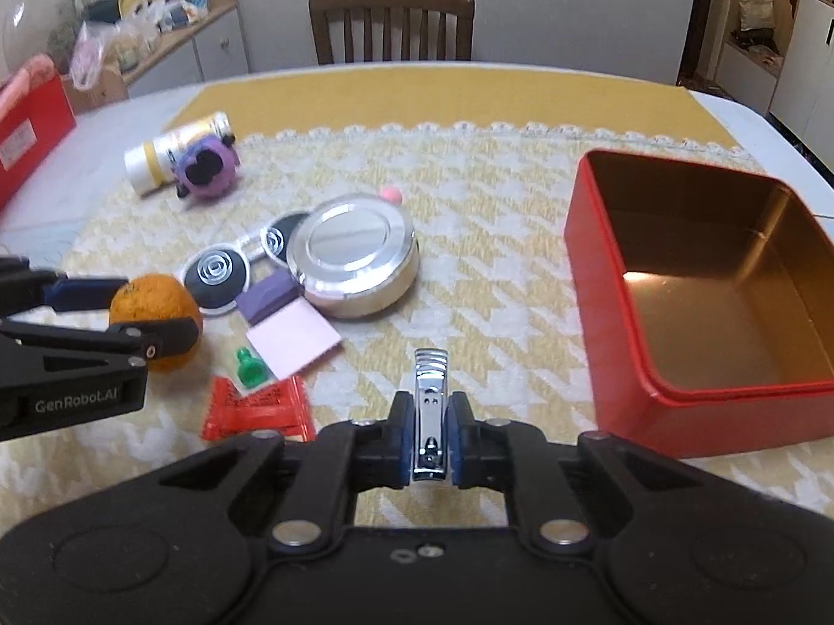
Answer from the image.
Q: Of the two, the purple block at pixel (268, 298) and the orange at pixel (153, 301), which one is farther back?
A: That's the purple block.
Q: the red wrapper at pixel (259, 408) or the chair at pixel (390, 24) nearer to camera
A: The red wrapper sits closer.
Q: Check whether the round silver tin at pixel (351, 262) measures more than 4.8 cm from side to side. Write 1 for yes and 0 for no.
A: 1
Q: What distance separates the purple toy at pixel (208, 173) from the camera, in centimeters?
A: It's about 32.2 cm away.
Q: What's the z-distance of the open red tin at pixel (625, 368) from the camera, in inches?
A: Looks like 7.1 in.
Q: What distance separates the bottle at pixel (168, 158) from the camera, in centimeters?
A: Close to 34.8 cm.
